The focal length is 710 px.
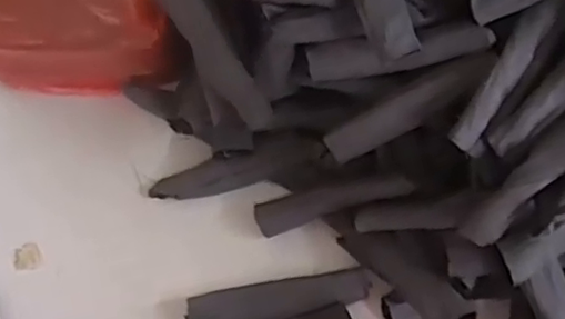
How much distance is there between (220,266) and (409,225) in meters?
0.175

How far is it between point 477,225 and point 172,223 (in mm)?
283

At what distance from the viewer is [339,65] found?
1.816ft

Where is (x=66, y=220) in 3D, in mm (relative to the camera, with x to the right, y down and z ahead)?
(-192, 54, 663)

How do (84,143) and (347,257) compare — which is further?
(84,143)

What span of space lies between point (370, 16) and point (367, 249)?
0.665 ft

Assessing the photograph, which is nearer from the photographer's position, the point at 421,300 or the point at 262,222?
the point at 421,300

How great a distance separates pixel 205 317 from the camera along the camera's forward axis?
2.030 feet

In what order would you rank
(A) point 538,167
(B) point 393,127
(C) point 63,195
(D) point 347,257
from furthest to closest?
(C) point 63,195
(D) point 347,257
(B) point 393,127
(A) point 538,167

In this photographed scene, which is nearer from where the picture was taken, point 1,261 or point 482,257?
point 482,257

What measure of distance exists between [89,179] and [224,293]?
16.9cm

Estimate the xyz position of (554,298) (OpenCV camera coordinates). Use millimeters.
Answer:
(204, 105, 520)

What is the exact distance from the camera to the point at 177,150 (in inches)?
26.49

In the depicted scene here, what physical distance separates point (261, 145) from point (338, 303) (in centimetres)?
15.4

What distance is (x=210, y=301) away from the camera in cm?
62.0

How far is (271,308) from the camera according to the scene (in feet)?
2.012

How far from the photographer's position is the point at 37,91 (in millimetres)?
687

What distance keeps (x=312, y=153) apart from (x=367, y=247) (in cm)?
9.8

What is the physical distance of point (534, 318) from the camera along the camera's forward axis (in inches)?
21.28

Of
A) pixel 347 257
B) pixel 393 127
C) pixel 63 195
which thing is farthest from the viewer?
pixel 63 195

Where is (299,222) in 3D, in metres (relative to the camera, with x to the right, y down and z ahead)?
(0.016, 0.055, 0.630)

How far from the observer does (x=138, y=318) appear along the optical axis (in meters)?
0.627

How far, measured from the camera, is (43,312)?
0.633 metres
